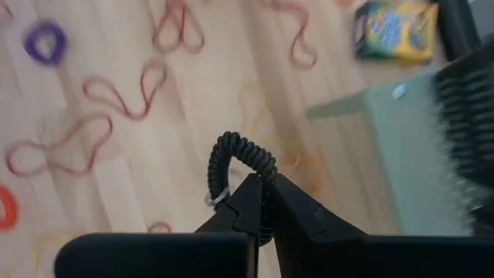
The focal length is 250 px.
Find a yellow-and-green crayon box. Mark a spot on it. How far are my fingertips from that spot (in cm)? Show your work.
Where the fingertips would meet: at (269, 183), depth: about 10.9 cm
Yellow-and-green crayon box: at (395, 25), depth: about 33.4 cm
Ahead = object depth - fingertip depth = 33.4 - 10.9 = 22.5 cm
Right of the fingertips: about 19.2 cm
Down from the fingertips: about -17.3 cm
Distance = sqrt(ahead^2 + right^2 + down^2) = sqrt(22.5^2 + 19.2^2 + (-17.3)^2) = 34.3 cm
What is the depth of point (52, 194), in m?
0.317
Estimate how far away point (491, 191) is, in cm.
17.4
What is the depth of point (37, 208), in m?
0.316
